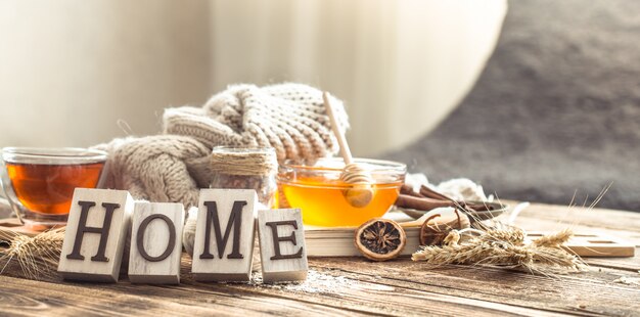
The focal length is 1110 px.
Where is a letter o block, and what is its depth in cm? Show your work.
Location: (156, 243)
Edge pixels: (151, 283), (161, 202)
Apparent size = sqrt((161 - 151)^2 + (283 - 202)^2) = 82 px
True size: about 6.7 cm
Depth = focal length * true size / apparent size = 1110 * 6.7 / 82 = 90.7 cm
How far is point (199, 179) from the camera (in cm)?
115.3
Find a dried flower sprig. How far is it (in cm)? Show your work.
Location: (505, 252)
Edge pixels: (413, 254), (585, 264)
Apparent size = sqrt((585 - 413)^2 + (264 - 254)^2) = 172 px
True size: about 15.4 cm
Depth = focal length * true size / apparent size = 1110 * 15.4 / 172 = 99.4 cm
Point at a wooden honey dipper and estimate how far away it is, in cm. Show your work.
Location: (351, 167)
Edge pixels: (323, 92), (364, 206)
Apparent size = sqrt((364 - 323)^2 + (206 - 92)^2) = 121 px
True size: about 11.7 cm
Depth = focal length * true size / apparent size = 1110 * 11.7 / 121 = 107.3 cm
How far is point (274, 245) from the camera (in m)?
0.920
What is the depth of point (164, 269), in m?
0.911
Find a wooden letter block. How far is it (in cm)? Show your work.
Location: (95, 234)
Edge pixels: (83, 279), (108, 190)
Apparent size = sqrt((108 - 83)^2 + (279 - 190)^2) = 92 px
True size: about 7.7 cm
Depth = focal length * true size / apparent size = 1110 * 7.7 / 92 = 92.9 cm
